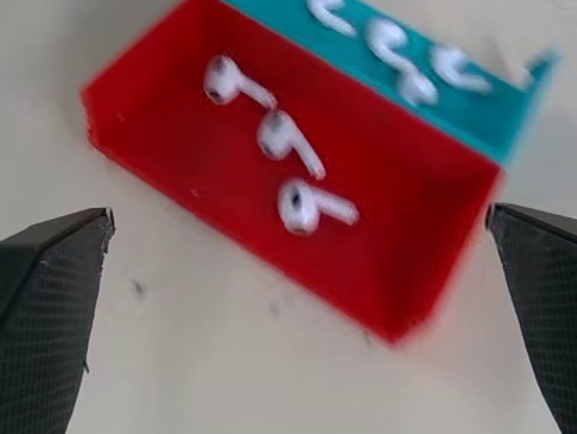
Query: How much further away from here is pixel (459, 21) than pixel (400, 343)? Tell me briefly.
Result: 0.09 m behind.
Query: Which has more distance from the camera: pixel (287, 204) or pixel (66, 282)? Tell me briefly.
Result: Looks like pixel (287, 204).
Query: the camera and pixel (343, 147) less than 0.1 m apart?
Result: no
Query: I'd like the distance from the camera to pixel (287, 98). Tell me briefly.
Result: Pixel (287, 98) sits about 0.25 m away.
